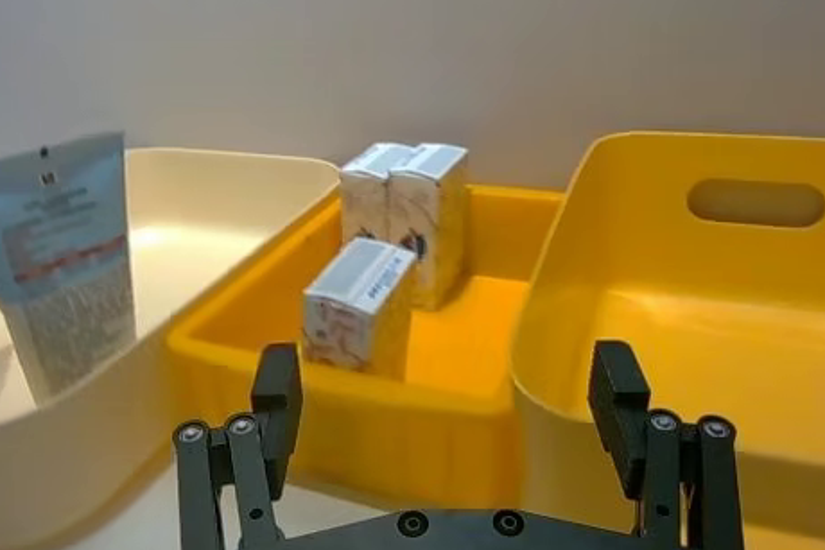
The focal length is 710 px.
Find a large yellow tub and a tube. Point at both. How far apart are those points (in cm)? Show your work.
Large yellow tub: at (784, 280), depth ≈ 45.3 cm
Tube: at (47, 217), depth ≈ 31.2 cm
Offset across the image ≈ 40.7 cm
Depth offset = 45.3 − 31.2 = 14.1 cm
Total distance = √(offset across the image² + depth offset²) = √(40.7² + 14.1²) = 43.1 cm
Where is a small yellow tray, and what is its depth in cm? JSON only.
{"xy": [429, 438], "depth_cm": 30.8}
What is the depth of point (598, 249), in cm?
47.3
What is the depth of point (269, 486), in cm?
14.3
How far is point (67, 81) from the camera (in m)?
0.638
